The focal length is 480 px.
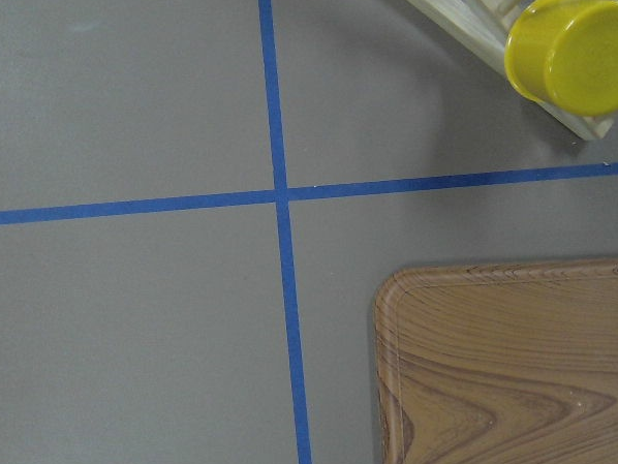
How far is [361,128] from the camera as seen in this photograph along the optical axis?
14.95 inches

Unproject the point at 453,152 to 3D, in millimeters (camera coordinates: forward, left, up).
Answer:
(383, -114, 63)

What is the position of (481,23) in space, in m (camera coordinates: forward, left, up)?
(0.356, -0.126, 0.154)

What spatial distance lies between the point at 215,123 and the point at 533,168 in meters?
0.255

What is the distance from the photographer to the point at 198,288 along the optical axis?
36.7 centimetres

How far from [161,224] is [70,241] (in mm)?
69

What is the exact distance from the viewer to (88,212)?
14.39 inches

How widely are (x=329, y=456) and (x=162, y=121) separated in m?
0.288

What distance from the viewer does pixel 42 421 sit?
0.356 metres

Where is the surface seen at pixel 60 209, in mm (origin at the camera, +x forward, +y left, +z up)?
(364, 189, 17)

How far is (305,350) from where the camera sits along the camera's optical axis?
36.9cm

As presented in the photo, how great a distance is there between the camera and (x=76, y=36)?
0.371m

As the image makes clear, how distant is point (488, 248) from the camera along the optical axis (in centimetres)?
38.1

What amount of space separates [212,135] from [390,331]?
202 mm

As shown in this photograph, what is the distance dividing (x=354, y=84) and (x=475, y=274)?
17.5 cm

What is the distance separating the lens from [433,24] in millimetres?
387

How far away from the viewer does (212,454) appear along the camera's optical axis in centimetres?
36.2

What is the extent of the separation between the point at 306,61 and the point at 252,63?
0.042m
